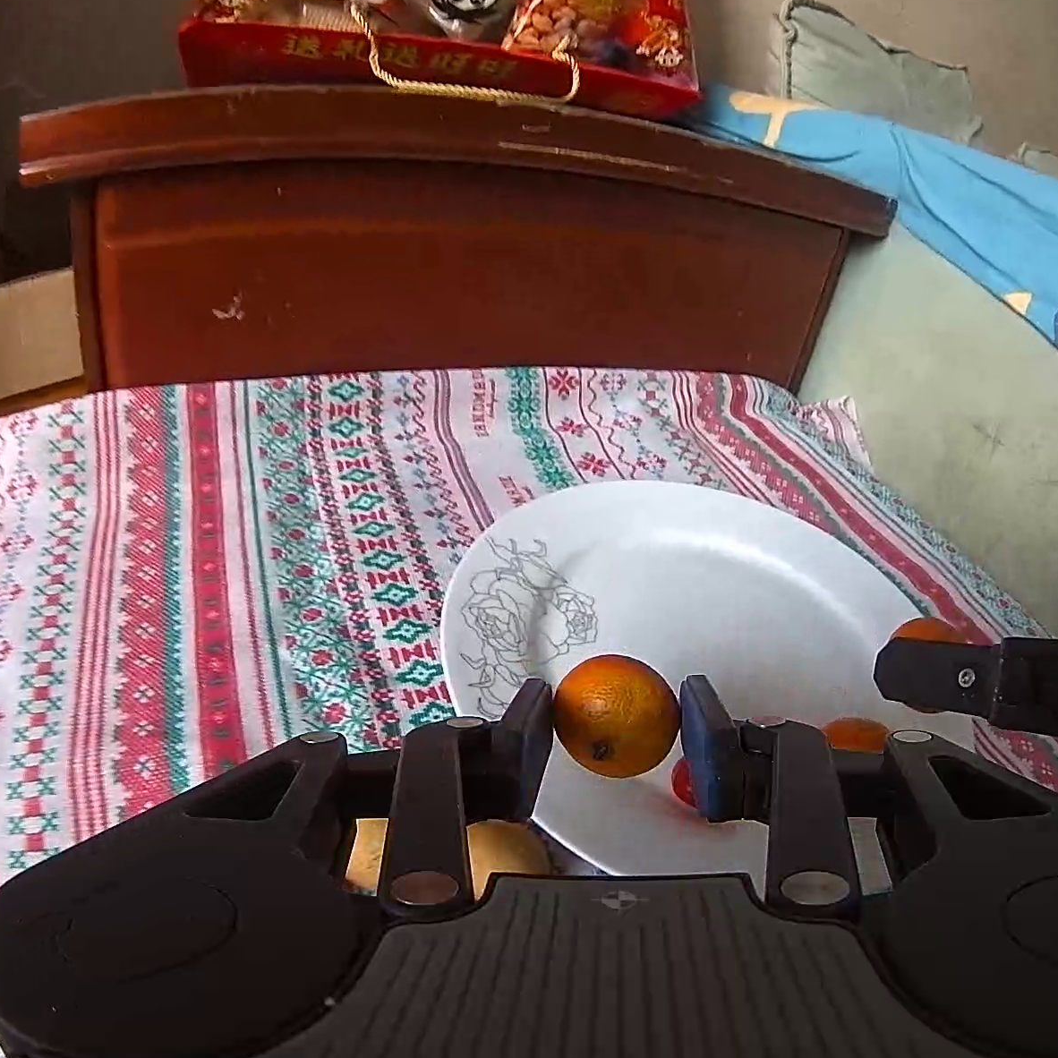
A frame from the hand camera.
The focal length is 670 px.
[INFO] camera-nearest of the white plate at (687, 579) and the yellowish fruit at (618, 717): yellowish fruit
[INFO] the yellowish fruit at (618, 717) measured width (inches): 1
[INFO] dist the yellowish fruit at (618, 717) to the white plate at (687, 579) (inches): 6
